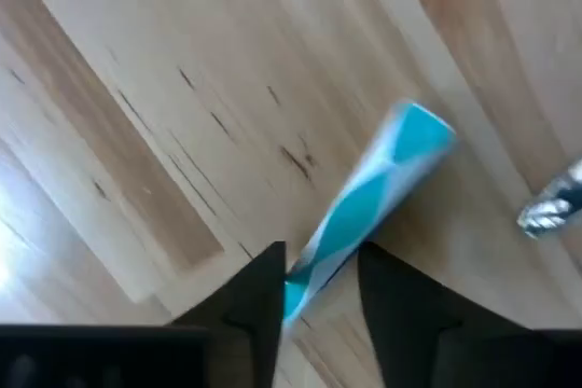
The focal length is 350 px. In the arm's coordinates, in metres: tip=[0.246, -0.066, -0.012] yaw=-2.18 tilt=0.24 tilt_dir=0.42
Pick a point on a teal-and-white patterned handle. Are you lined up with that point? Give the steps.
Teal-and-white patterned handle: pixel (415, 136)
Spot straight below the gripper: (326, 258)
Error right in the picture ~ 0.022 m
Error up in the picture ~ 0.038 m
Picture right, in the arm's axes = (cos(yaw), sin(yaw)) = (cos(-2.18), sin(-2.18)) = (-0.572, -0.820)
Picture up, in the arm's axes = (-sin(yaw), cos(yaw)) = (0.820, -0.572)
Move = error right * picture right + error up * picture up = 0.022 * (-0.572, -0.820) + 0.038 * (0.820, -0.572) = (0.019, -0.040) m
New position = tip + move = (0.246, -0.066) + (0.019, -0.040) = (0.265, -0.106) m
Distance to move = sqrt(0.019**2 + (-0.040)**2) = 0.044 m
Lined up (within 0.02 m)? 0.044 >= 0.02, so no
